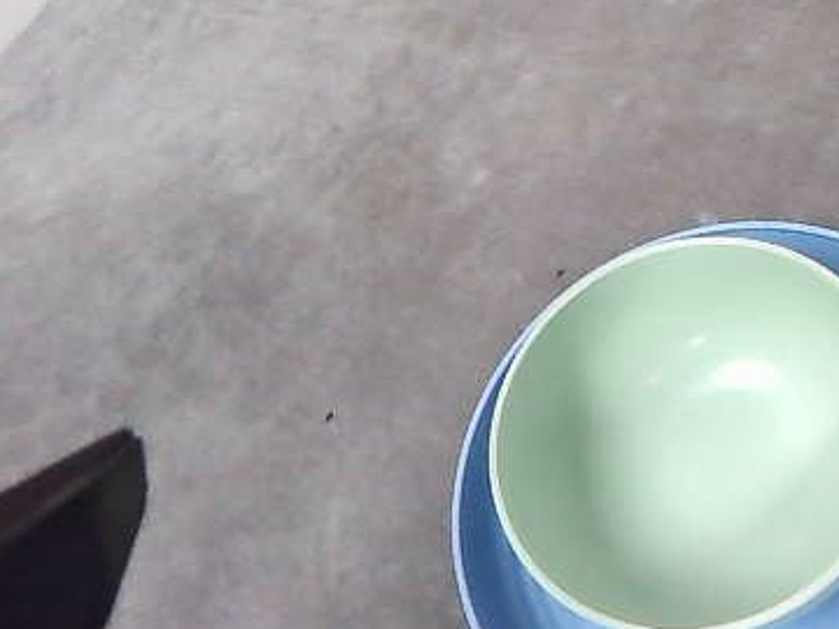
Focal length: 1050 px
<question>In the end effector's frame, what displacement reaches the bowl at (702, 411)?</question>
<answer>right by 6.3 cm, down by 14.0 cm, forward by 23.4 cm</answer>
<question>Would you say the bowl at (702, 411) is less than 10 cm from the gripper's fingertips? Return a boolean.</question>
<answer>false</answer>
